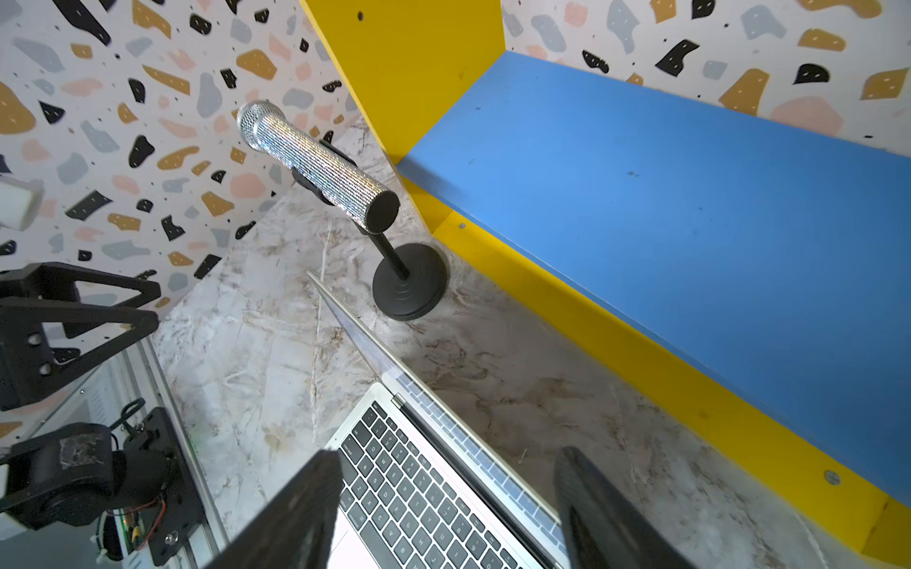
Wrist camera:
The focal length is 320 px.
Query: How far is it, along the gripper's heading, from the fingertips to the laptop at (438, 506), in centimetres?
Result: approximately 14.1 centimetres
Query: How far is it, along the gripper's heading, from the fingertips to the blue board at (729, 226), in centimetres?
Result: approximately 16.6 centimetres
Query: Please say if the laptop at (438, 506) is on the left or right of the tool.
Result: left
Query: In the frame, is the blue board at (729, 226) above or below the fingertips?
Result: above
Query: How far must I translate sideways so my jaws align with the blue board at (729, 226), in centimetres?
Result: right by 20.4 centimetres
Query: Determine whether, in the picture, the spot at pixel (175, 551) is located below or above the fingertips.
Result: below
